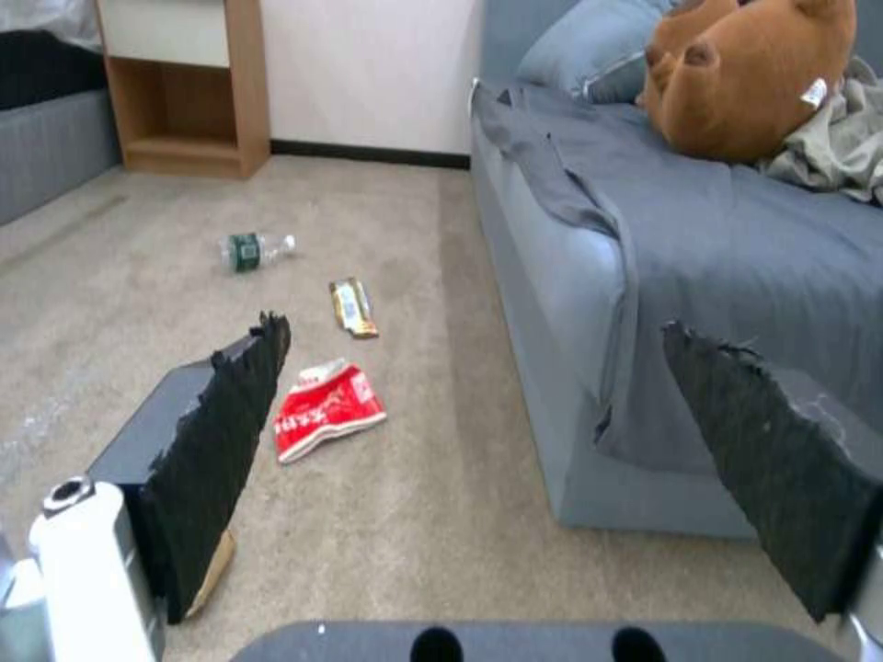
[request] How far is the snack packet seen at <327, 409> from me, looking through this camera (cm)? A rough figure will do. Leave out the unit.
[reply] 68
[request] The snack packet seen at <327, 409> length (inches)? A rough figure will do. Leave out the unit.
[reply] 6
